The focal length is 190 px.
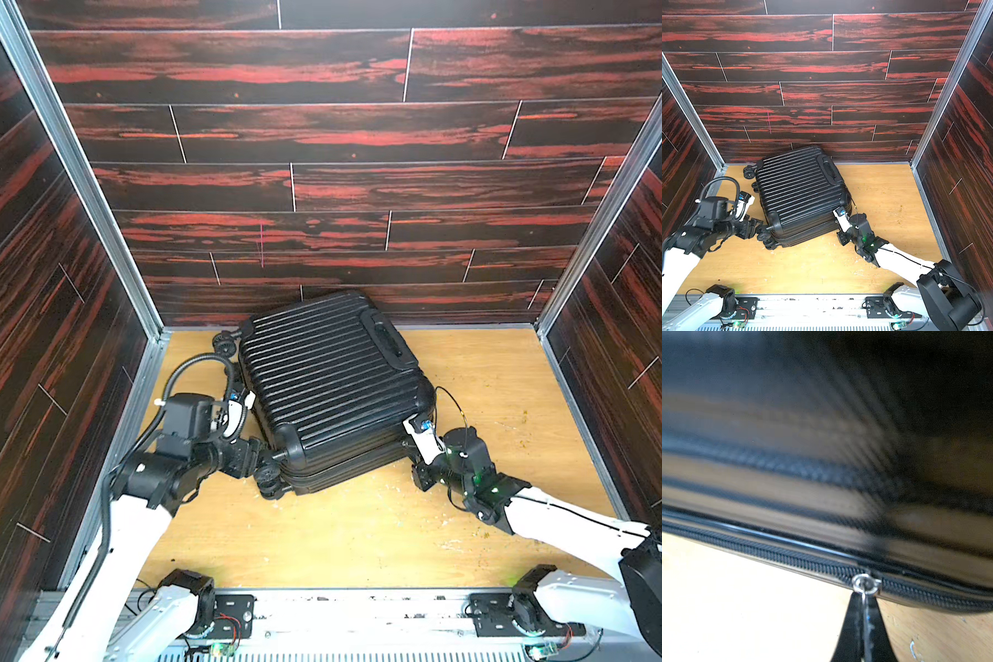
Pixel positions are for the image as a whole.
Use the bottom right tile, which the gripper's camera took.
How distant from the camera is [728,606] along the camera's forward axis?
187 mm

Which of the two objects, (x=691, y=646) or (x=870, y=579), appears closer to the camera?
(x=870, y=579)

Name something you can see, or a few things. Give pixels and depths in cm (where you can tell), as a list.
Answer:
- zippers (760, 552)
- small metal slider (867, 583): 9.5 cm

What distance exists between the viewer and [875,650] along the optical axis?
0.063 m

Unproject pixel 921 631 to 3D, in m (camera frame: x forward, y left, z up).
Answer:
(0.151, -0.082, -0.109)

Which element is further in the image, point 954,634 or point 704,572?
point 704,572

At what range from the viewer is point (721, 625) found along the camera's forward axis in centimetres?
18.1

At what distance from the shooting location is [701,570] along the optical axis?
209 mm

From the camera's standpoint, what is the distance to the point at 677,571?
0.696 feet

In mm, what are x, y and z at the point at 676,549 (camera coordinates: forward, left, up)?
(224, 160, -53)

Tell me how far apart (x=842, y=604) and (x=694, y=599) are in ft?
0.467

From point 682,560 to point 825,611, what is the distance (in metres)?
0.159

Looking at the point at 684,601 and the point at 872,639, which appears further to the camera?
the point at 684,601

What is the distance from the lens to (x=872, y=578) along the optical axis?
0.309ft

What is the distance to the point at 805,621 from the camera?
16.9 cm

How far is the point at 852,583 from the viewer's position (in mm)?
99

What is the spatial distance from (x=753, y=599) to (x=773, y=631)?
0.109ft

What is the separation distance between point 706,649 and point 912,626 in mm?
177
